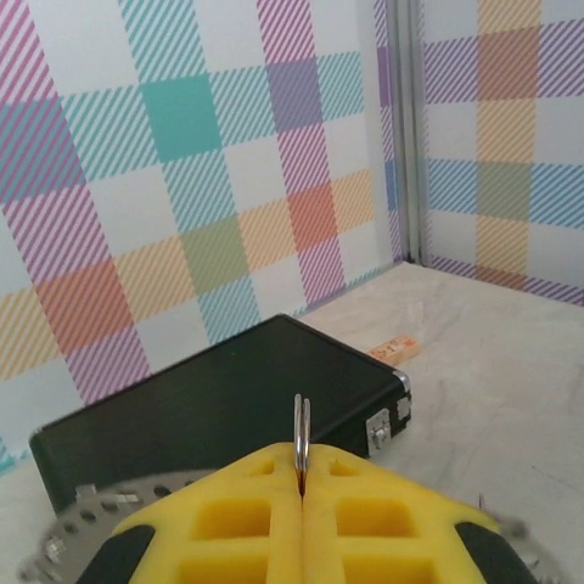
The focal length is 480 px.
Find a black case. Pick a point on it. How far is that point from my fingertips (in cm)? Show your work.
Where the fingertips would meet: pixel (302, 474), depth ≈ 9.3 cm
Black case: pixel (209, 410), depth ≈ 42.8 cm
Ahead = object depth - fingertip depth = 42.8 - 9.3 = 33.5 cm
Right of the fingertips ≈ -8.0 cm
Down from the fingertips ≈ 7.0 cm
Distance = √(ahead² + right² + down²) = √(33.5² + (-8.0)² + 7.0²) = 35.1 cm
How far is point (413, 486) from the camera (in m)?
0.07
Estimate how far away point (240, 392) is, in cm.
44.5
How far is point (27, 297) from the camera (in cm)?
50.4
